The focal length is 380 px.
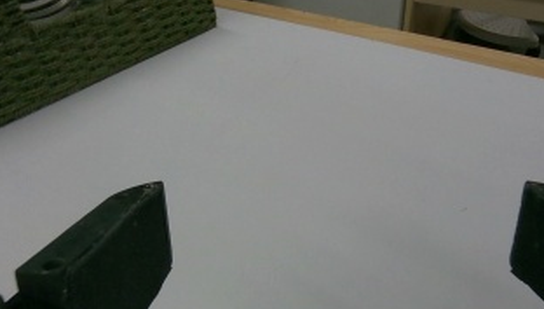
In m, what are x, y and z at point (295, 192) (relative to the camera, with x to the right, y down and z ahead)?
(0.018, 0.028, 0.277)

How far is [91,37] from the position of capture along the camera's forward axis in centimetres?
42.8

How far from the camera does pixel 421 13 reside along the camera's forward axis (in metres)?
1.486

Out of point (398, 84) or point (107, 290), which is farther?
point (398, 84)

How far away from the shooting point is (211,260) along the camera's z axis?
0.239 m

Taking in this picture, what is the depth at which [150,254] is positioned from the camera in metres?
0.086

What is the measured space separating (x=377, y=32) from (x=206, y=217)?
0.369 meters

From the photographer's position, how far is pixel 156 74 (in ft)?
1.486

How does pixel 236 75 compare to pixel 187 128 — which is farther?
pixel 236 75

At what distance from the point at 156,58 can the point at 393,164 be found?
333 mm

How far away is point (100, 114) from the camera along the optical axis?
393mm

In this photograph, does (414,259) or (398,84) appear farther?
(398,84)

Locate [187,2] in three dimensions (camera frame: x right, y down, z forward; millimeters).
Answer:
(-106, -193, 503)

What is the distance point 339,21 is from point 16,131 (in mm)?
421

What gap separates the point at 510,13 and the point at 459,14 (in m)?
0.528

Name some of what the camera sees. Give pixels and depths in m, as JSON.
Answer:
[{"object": "basket", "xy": [42, 49], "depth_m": 0.397}]

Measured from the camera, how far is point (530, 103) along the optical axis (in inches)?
12.99

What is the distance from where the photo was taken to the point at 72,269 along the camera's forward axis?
0.063 metres
